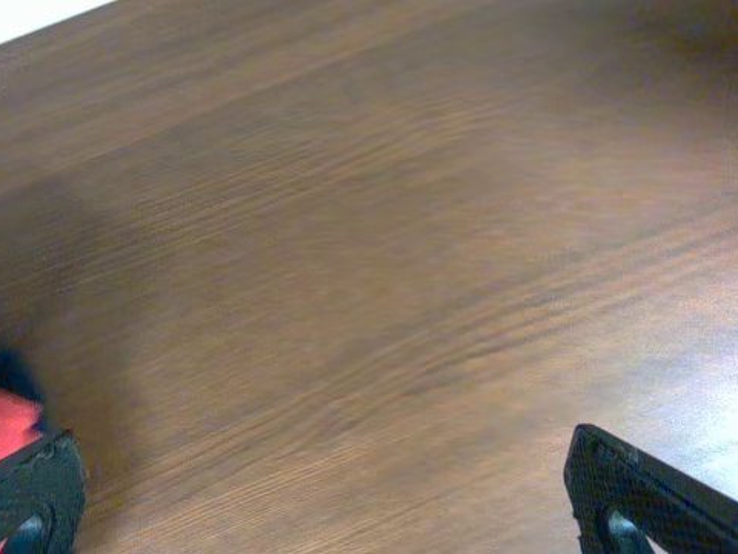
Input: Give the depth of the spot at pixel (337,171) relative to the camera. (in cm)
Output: The camera is 38.9 centimeters from the spot at pixel (337,171).
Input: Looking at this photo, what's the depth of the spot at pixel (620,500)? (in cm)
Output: Depth: 8.2 centimeters.
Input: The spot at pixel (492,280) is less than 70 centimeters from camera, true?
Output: yes
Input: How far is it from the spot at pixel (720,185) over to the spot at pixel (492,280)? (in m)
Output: Approximately 0.188 meters.
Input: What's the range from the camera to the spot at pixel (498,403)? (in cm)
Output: Maybe 34.4 centimeters.
